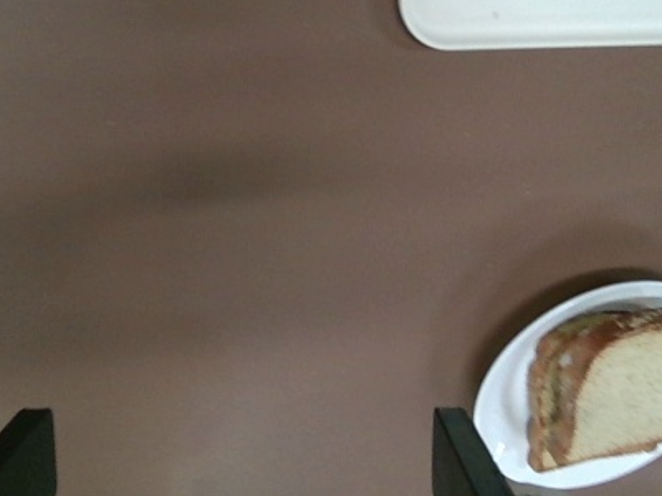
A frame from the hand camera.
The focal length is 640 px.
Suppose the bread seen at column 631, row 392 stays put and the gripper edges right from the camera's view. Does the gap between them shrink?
yes

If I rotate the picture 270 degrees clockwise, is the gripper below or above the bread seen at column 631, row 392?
below

